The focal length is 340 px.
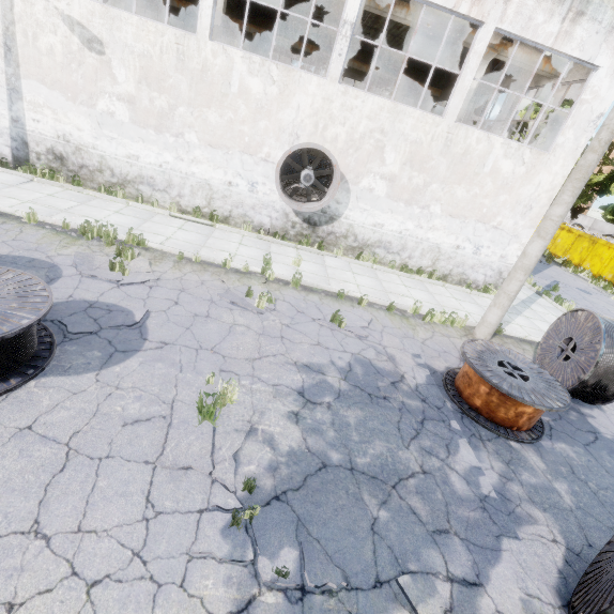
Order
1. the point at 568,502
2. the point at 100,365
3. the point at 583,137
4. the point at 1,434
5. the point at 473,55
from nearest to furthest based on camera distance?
the point at 1,434, the point at 100,365, the point at 568,502, the point at 473,55, the point at 583,137

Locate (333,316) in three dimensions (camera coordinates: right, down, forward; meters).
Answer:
(0.62, 0.21, 8.32)

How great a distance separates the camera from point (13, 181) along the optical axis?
34.4 feet

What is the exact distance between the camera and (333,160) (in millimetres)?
11233

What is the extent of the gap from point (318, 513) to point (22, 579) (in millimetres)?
2871

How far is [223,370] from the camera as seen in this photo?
5.87 meters

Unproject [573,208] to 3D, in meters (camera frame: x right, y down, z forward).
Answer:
(28.20, -10.52, 36.75)

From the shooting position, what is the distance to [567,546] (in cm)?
484

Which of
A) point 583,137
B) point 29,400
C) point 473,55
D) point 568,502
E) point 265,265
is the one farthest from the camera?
point 583,137

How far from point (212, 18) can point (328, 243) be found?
7.83 metres

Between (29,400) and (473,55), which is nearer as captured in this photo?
(29,400)

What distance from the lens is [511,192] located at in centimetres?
1259

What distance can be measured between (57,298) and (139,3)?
28.1 metres

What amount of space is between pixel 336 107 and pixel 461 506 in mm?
11218

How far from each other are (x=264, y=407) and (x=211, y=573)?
91.3 inches

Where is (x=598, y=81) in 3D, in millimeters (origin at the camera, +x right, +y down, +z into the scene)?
(9288, -7203, 11032)

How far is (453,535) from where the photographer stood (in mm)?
4469

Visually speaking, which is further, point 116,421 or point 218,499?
point 116,421

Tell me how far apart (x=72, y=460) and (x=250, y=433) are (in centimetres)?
214

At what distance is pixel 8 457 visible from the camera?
3704mm

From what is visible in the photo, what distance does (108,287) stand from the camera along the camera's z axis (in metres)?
7.03

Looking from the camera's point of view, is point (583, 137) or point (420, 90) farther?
point (420, 90)

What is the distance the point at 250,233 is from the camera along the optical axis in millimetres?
12233
